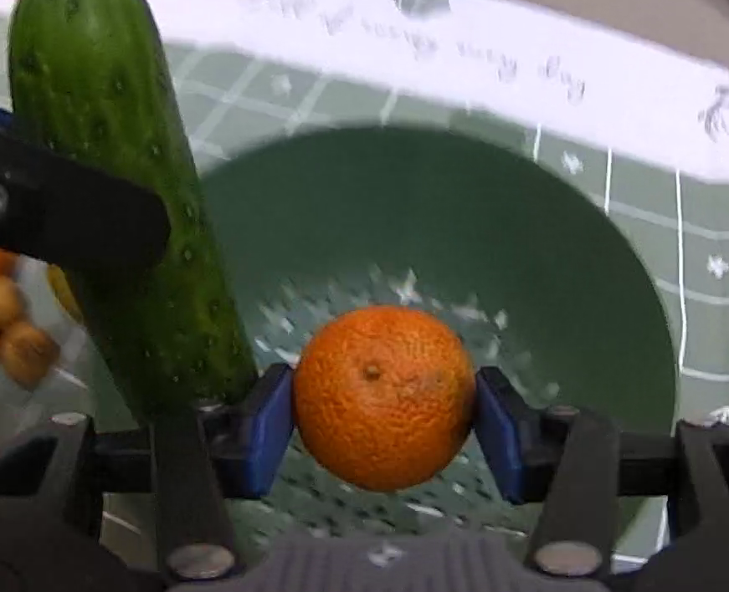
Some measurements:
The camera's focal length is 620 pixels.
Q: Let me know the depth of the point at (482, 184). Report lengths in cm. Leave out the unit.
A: 24.8
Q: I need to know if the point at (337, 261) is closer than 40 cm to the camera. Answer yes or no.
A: yes
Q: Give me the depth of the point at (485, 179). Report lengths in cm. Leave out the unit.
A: 24.6
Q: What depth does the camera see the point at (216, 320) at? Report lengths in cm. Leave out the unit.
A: 14.4
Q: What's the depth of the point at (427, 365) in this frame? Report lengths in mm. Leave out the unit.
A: 135
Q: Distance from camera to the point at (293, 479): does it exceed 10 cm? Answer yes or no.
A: yes
